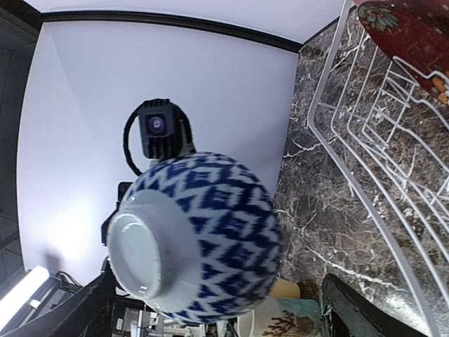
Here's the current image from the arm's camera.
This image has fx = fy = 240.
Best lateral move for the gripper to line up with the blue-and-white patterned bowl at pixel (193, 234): left.
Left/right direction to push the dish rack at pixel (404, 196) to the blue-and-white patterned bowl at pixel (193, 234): left.
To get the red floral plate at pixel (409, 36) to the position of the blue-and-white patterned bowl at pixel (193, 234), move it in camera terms 188 mm left, 152 mm down and 44 mm back.
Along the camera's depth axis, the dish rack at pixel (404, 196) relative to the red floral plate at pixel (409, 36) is farther.
